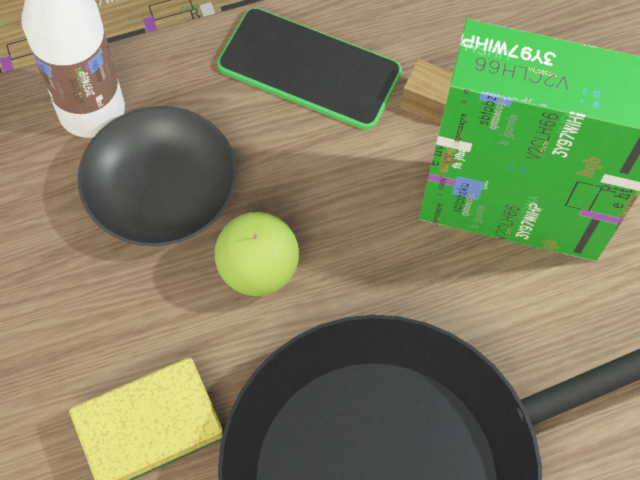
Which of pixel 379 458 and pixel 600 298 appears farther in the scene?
pixel 600 298

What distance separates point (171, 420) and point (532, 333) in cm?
30.2

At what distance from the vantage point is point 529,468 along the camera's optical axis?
806 mm

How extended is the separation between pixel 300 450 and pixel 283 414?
0.104 ft

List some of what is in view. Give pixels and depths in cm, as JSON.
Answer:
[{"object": "bowl", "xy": [157, 176], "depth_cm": 93.8}, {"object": "block", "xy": [427, 91], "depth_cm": 94.4}]

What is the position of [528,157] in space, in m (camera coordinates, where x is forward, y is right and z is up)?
(0.793, 0.153, 0.061)

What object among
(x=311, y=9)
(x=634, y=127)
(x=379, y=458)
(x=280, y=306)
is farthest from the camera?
(x=311, y=9)

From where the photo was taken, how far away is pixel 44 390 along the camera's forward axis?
2.828ft

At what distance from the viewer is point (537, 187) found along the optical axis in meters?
0.83

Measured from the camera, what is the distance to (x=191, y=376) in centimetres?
84.3

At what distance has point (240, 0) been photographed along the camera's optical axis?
189.5 centimetres

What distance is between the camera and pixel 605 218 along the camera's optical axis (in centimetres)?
84.6

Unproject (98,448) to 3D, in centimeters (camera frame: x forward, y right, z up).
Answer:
(81.9, -16.8, -15.8)

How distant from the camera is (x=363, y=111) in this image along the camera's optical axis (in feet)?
3.16

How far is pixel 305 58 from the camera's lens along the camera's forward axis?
98.6cm

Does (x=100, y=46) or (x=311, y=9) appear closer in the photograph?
(x=100, y=46)

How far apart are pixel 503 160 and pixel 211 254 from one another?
0.26m

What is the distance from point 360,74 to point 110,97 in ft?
0.74
